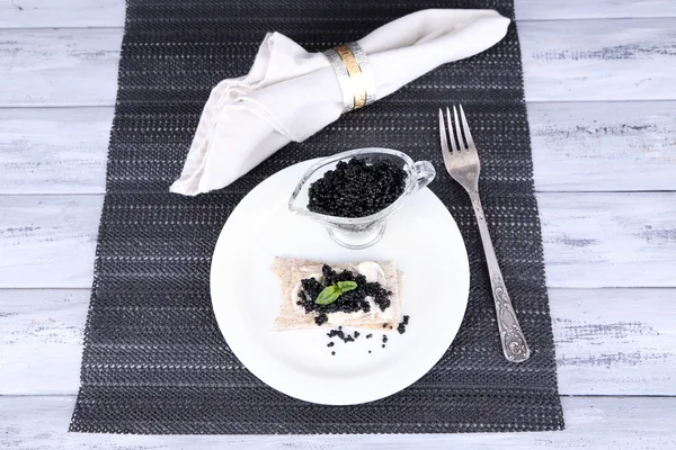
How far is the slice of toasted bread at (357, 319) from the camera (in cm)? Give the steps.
Endpoints: (280, 293), (400, 293)
Actual span ≈ 8.1 cm
Span in the image = 400 − 280 = 120 px
Focal length ≈ 1190 px
Distance = focal length × actual span ÷ span in the image = 1190 × 8.1 ÷ 120 = 80.3 cm
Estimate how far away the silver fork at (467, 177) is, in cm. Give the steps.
Endpoints: (447, 105), (514, 363)
Actual span ≈ 18.7 cm
Span in the image = √((514 − 447)² + (363 − 105)²) = 267 px
Distance = focal length × actual span ÷ span in the image = 1190 × 18.7 ÷ 267 = 83.3 cm
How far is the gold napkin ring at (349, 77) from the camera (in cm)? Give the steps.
Endpoints: (341, 44), (363, 106)
Actual span ≈ 4.8 cm
Span in the image = √((363 − 341)² + (106 − 44)²) = 66 px
Distance = focal length × actual span ÷ span in the image = 1190 × 4.8 ÷ 66 = 86.5 cm
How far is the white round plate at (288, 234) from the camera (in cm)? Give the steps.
Endpoints: (210, 281), (469, 281)
Actual span ≈ 17.7 cm
Span in the image = 469 − 210 = 259 px
Distance = focal length × actual span ÷ span in the image = 1190 × 17.7 ÷ 259 = 81.3 cm
